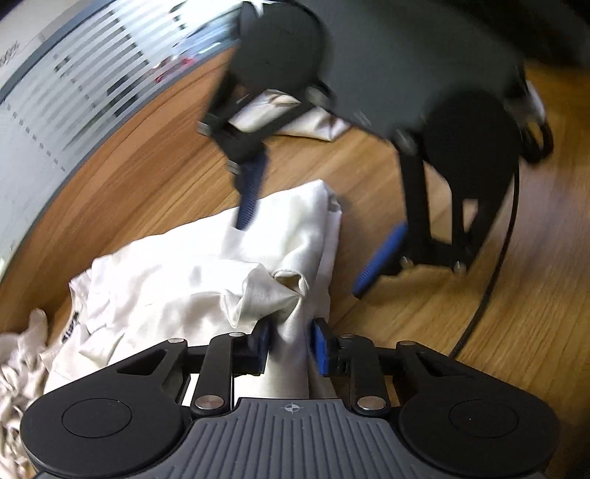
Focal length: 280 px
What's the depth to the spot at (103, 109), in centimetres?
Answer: 31.4 centimetres
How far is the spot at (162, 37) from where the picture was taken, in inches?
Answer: 12.1 inches
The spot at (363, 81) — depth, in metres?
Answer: 0.085 metres
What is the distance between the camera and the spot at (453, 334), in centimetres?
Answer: 13.6 centimetres
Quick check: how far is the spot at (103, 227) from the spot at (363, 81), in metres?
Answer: 0.472 metres
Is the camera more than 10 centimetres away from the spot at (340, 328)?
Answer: yes
